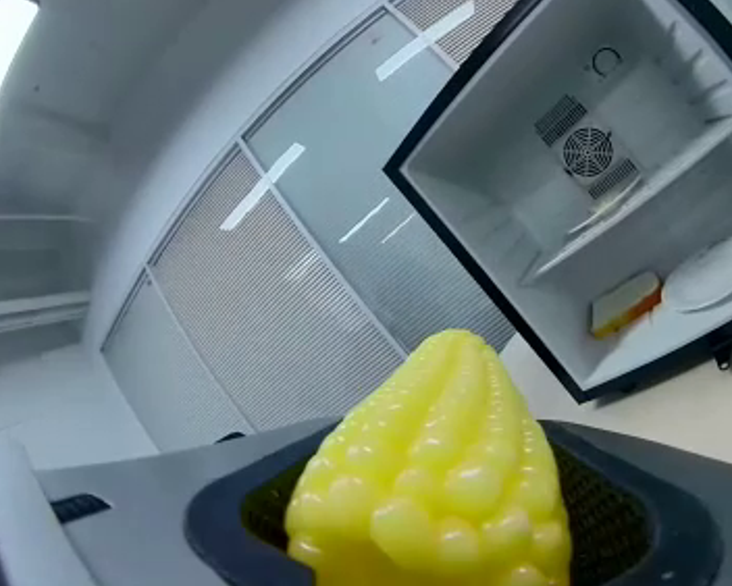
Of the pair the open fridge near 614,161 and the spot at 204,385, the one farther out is the spot at 204,385.
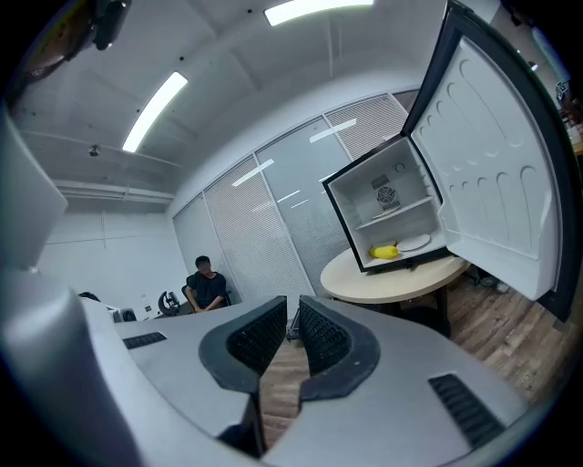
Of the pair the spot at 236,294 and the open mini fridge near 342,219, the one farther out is the spot at 236,294.
